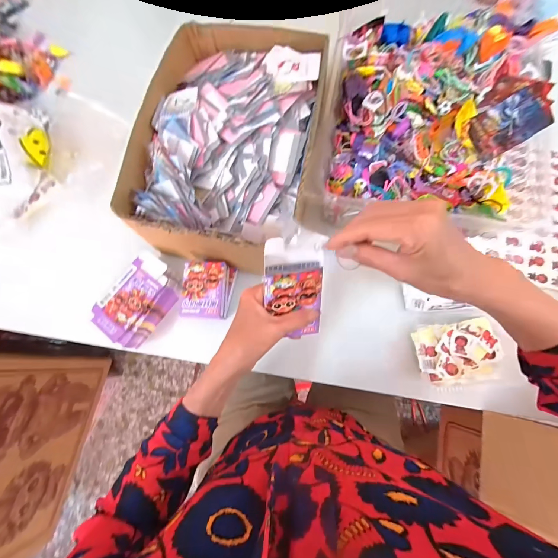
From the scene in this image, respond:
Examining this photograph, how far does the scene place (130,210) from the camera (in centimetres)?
43.5

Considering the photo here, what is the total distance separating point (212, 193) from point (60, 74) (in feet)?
1.96

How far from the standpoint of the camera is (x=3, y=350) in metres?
0.60

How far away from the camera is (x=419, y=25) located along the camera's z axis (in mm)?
548

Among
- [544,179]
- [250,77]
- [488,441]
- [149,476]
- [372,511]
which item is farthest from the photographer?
[544,179]

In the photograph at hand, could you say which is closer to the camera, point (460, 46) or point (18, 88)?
point (460, 46)

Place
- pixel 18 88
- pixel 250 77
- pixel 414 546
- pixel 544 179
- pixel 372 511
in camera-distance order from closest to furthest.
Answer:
pixel 414 546
pixel 372 511
pixel 250 77
pixel 544 179
pixel 18 88

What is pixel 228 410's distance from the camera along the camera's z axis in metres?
0.54

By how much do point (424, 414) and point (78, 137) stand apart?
4.360 feet

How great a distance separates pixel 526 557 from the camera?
0.19 metres

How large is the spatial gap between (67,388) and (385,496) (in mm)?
880

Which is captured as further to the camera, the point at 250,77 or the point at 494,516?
the point at 250,77

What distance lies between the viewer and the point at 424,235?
8.36 inches

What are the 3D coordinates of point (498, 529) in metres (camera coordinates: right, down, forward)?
(0.166, 0.190, 0.219)

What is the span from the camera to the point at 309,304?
32.4 centimetres

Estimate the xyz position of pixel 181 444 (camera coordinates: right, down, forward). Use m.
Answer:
(-0.101, 0.172, 0.299)

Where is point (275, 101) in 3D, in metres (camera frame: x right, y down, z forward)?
(-0.006, -0.279, 0.455)

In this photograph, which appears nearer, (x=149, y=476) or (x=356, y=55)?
(x=149, y=476)

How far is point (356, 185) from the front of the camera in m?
0.49

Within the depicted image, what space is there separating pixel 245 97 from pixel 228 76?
0.07 meters

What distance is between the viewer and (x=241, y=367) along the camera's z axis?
0.30 m

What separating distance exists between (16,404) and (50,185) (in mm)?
496

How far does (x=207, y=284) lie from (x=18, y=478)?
2.387ft
